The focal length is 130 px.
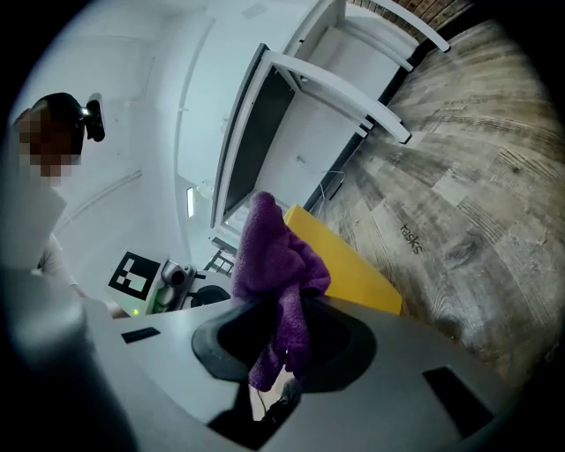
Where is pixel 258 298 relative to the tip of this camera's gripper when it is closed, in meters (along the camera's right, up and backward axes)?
(-0.012, 0.003, 0.021)

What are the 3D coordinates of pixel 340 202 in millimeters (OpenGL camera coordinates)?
(354, 163, -825)

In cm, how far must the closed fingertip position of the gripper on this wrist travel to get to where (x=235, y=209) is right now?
122.2

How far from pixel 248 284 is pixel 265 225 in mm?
46

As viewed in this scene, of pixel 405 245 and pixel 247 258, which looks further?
pixel 405 245

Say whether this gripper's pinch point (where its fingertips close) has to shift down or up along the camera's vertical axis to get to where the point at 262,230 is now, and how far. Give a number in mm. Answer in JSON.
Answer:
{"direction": "up", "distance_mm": 51}

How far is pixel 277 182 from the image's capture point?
1459 millimetres

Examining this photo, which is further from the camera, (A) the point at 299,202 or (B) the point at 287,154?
(A) the point at 299,202

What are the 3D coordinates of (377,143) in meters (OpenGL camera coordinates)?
(0.598, 0.552, -0.685)

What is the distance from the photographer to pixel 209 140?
1322 millimetres

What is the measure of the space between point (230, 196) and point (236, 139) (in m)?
0.515

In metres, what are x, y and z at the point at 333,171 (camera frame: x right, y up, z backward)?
(0.473, 0.560, -1.236)

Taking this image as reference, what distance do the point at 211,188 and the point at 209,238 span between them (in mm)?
1609

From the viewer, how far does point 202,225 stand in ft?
9.871

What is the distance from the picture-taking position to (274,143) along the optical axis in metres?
1.198

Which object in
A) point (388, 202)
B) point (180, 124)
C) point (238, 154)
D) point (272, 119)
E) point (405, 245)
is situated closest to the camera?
point (405, 245)

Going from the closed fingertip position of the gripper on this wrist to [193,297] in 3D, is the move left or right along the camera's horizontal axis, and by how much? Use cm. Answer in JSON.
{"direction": "left", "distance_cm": 11.1}

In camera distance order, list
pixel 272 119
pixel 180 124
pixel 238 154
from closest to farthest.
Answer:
pixel 238 154 → pixel 272 119 → pixel 180 124

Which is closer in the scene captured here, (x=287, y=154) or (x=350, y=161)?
(x=350, y=161)

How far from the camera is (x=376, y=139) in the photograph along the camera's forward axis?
0.721 meters

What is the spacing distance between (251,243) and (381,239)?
0.412m

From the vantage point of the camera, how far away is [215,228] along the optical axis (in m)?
1.045

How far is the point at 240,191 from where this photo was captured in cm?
118.7

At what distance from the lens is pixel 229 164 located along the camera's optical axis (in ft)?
2.232

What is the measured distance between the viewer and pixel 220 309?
6.1cm

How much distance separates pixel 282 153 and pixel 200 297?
1392mm

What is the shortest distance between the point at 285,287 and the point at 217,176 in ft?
2.689
